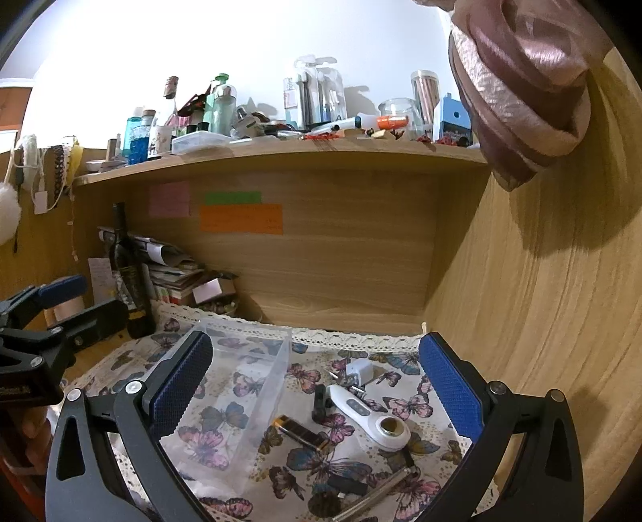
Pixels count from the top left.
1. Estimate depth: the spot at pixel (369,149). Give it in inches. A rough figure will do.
10
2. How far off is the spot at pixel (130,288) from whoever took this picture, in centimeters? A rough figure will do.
40
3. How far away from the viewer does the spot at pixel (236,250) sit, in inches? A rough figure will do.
21
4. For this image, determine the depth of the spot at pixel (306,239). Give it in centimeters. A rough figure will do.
51
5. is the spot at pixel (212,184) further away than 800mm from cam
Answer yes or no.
no
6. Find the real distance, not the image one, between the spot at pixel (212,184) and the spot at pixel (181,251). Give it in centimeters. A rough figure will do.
19
